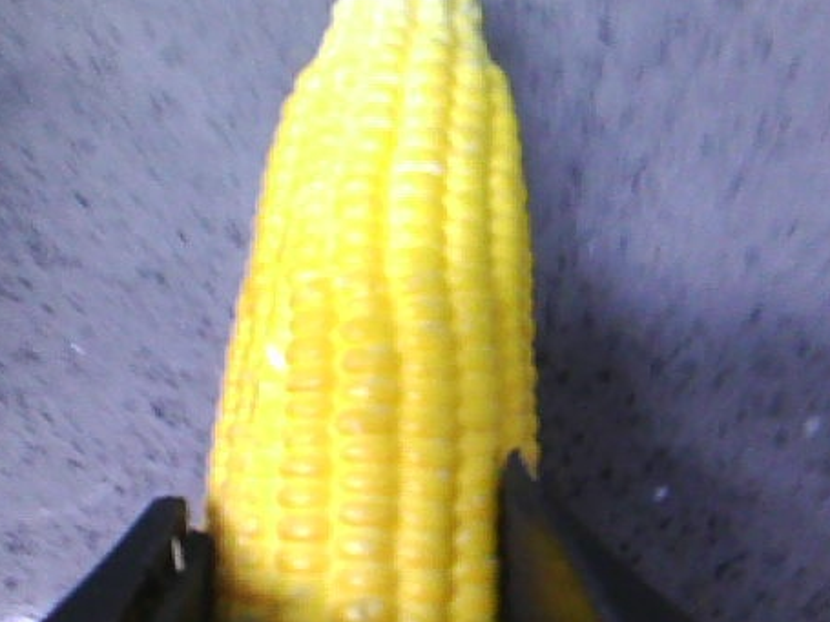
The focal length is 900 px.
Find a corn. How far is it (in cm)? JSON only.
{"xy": [385, 411], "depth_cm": 10.2}
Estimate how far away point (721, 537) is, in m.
0.164
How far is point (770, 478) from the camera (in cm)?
16.5
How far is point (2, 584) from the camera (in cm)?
18.4
